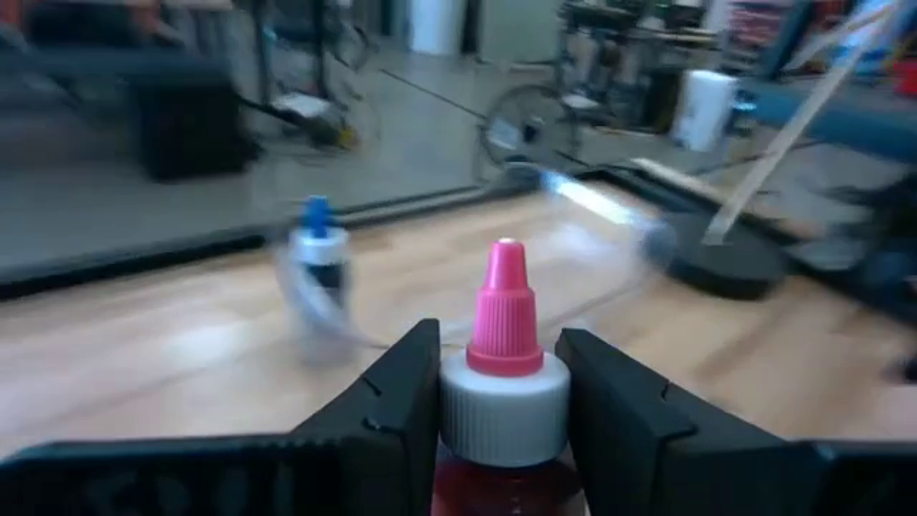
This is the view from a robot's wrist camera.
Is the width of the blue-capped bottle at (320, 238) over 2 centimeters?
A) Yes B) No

A

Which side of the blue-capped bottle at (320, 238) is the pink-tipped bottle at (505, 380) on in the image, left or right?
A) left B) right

B

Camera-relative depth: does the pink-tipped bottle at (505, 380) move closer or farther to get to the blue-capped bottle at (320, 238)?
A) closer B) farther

B

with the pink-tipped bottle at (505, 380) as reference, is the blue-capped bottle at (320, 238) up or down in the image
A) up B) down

A

